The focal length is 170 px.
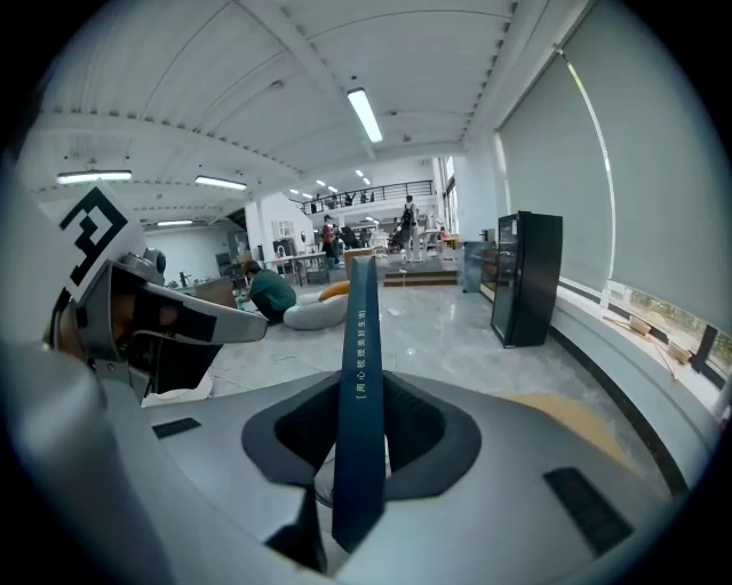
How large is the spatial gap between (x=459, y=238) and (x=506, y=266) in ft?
12.17

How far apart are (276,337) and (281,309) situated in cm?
35.6

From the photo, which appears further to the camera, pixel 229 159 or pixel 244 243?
pixel 244 243

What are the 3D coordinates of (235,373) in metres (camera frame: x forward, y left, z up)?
(1.177, 1.133, -0.736)

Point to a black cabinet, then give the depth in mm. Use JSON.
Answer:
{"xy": [526, 290], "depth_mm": 1008}

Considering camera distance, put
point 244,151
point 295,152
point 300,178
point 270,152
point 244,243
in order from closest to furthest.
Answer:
point 244,151, point 270,152, point 295,152, point 300,178, point 244,243

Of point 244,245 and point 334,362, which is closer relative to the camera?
point 334,362

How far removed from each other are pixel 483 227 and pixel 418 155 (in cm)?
197.1

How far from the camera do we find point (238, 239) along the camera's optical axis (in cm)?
507.0

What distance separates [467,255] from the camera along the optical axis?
243.2 centimetres

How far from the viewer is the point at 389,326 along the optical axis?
1842 millimetres

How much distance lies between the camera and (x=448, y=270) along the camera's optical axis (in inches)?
133.48

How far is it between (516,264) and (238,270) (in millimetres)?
6276

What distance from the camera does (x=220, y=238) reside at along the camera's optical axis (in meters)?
5.04

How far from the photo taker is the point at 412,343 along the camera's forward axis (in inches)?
58.15

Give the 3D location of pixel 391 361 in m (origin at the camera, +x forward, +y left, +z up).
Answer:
(1.271, -0.192, -0.577)

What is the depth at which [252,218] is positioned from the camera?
15.438 feet

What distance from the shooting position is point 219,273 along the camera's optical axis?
5108 mm
